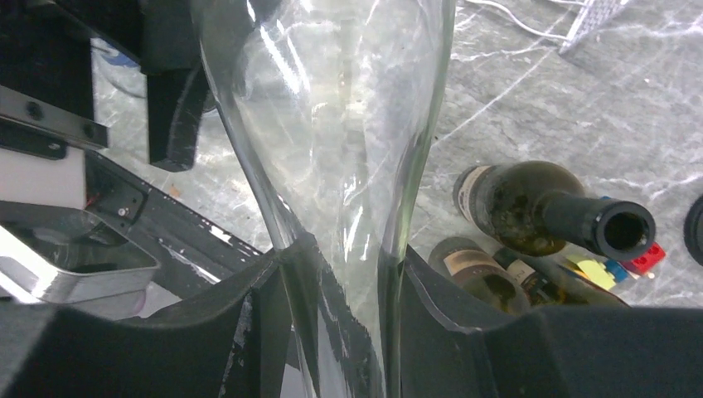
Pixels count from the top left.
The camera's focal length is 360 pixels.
Farther one, the spot at pixel <151, 224> or the spot at pixel <1, 249>?
The spot at pixel <151, 224>
Looking at this photo, what's the depth of the spot at pixel <52, 41> in centimetres?
12.9 centimeters
Distance of the spot at pixel <602, 147> from the lens in centimetres?
44.0 centimeters
how about the spot at pixel <654, 109>, is it farther than 30 centimeters from the camera
Yes
